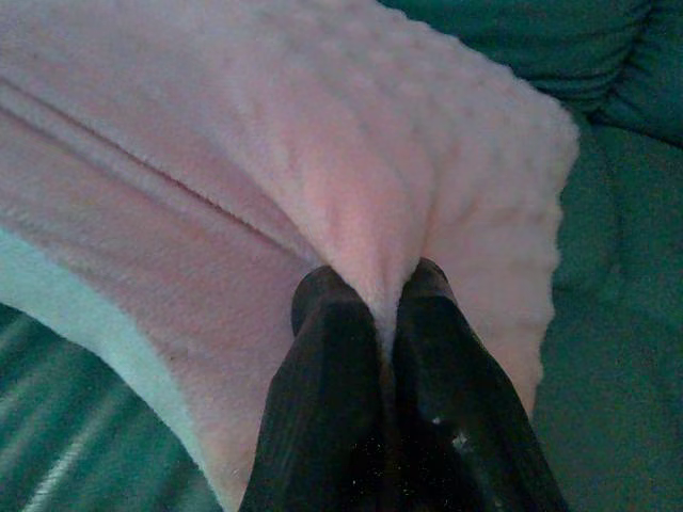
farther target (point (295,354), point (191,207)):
point (191,207)
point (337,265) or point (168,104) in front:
point (337,265)
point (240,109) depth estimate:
10.5 cm
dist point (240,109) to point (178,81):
1.8 cm
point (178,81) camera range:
10.7 cm
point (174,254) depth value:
9.3 cm
